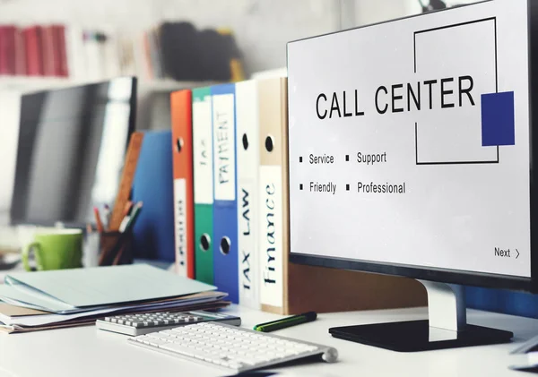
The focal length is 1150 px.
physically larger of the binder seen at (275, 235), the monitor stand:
binder
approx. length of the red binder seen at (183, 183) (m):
0.29
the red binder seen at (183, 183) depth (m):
1.80
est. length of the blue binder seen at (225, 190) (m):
0.32
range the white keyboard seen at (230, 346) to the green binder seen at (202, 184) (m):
0.47
